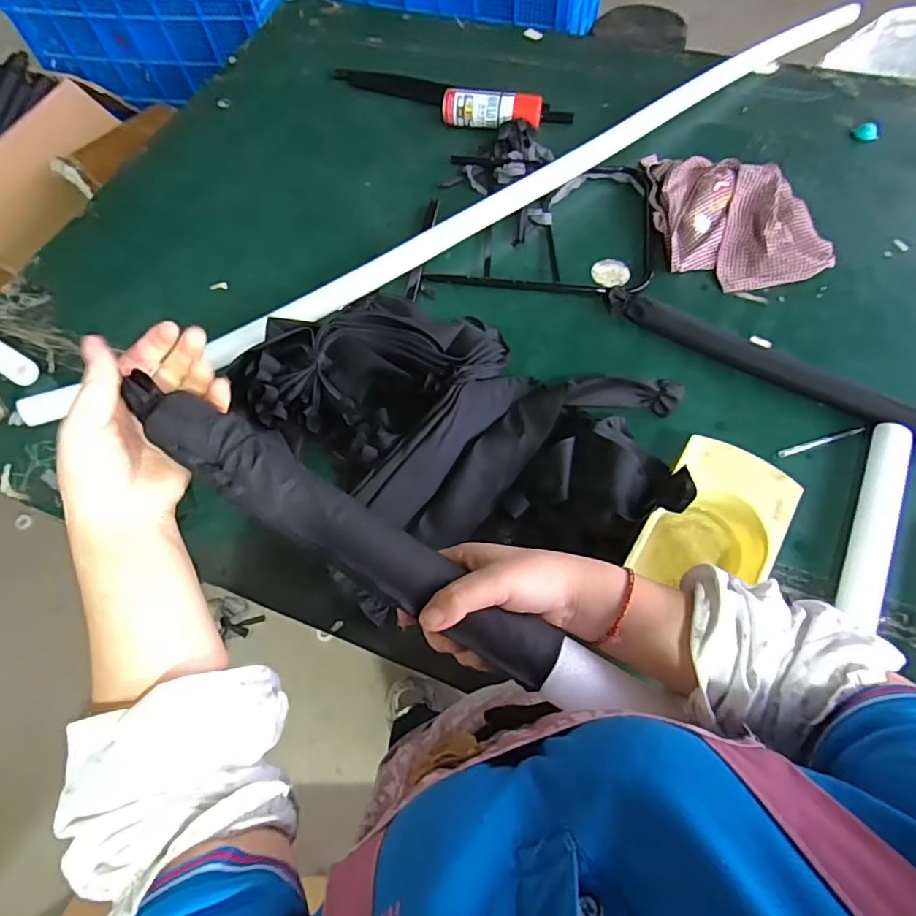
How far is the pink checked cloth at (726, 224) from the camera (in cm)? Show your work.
Opposite edges: (663, 244), (833, 245)
True span ≈ 31.1 cm
Span in the image = √((833 - 663)² + (245 - 244)²) = 170 px
Focal length ≈ 530 px
Distance from the camera = focal length × true span / span in the image = 530 × 31.1 / 170 = 97.0 cm
